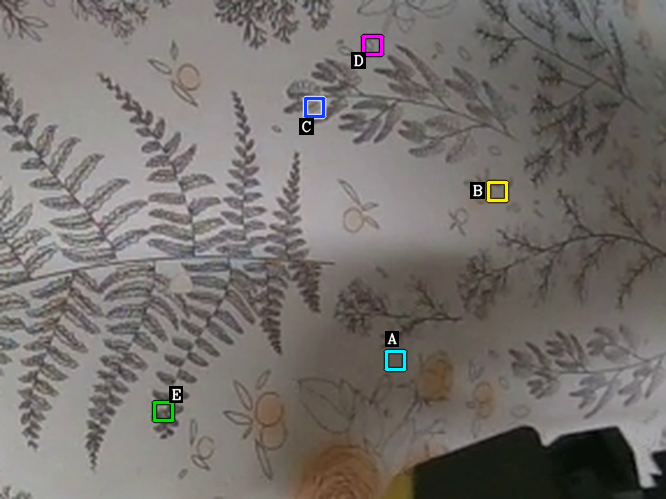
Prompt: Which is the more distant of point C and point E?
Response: Point C

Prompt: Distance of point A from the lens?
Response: Approx. 30.6 cm

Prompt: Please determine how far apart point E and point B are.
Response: Approx. 15.8 cm

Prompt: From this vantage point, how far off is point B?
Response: Approx. 34.3 cm

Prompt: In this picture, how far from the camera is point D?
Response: Approx. 30.2 cm

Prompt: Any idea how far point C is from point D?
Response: Approx. 3.4 cm

